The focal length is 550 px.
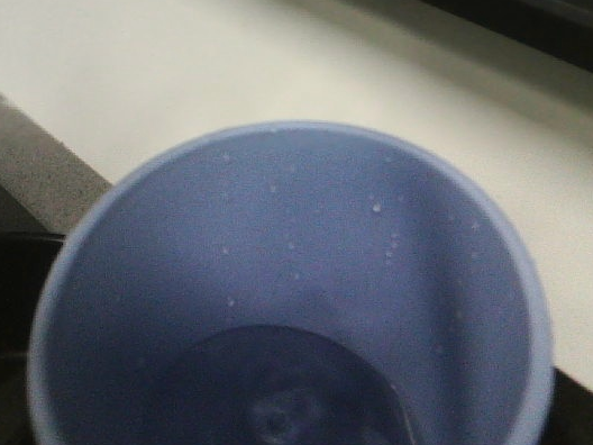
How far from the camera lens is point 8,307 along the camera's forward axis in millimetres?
300

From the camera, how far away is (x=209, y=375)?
0.104 meters

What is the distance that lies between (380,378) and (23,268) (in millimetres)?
243

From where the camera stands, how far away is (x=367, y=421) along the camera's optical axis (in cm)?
13.5

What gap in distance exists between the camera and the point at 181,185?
11.3 centimetres

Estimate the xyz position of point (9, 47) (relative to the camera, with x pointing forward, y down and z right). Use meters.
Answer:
(0.622, -0.199, -0.326)

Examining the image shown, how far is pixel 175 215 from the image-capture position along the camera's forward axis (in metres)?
0.113

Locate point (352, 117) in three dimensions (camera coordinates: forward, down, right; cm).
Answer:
(40.3, -7.8, 4.1)

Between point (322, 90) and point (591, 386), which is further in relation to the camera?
point (322, 90)

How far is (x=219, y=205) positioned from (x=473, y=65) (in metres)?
0.278

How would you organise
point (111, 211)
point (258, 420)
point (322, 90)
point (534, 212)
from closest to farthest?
point (111, 211) < point (258, 420) < point (534, 212) < point (322, 90)

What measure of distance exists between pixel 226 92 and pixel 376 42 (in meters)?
0.146

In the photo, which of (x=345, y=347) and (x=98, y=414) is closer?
(x=98, y=414)

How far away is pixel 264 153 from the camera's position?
0.117 m

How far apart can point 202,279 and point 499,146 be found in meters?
0.278

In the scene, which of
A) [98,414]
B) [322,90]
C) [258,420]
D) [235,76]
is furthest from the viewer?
[235,76]

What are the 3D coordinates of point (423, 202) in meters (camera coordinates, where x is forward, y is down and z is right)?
(0.115, -0.004, 0.027)

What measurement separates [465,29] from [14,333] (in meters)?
0.322

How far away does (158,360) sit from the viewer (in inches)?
3.58

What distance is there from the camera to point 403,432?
89mm

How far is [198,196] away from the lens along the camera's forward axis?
11.5cm

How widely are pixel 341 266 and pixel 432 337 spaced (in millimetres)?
26
